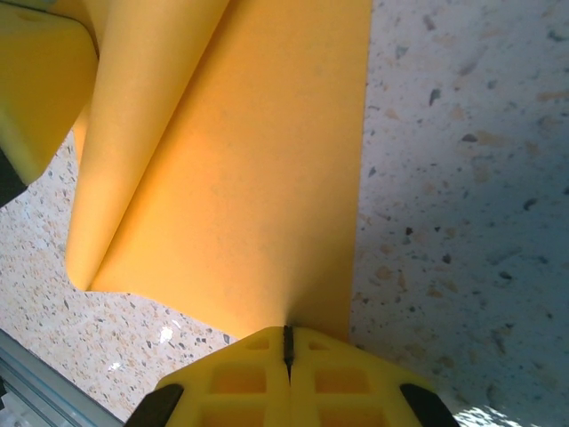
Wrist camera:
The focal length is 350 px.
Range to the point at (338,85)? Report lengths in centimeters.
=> 6.5 centimeters
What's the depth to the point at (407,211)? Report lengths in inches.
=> 2.6 inches
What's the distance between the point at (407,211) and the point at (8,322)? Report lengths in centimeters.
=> 27.6 centimeters
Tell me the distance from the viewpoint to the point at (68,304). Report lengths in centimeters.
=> 16.8 centimeters
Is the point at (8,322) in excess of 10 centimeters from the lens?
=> yes
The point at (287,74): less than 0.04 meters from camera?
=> no
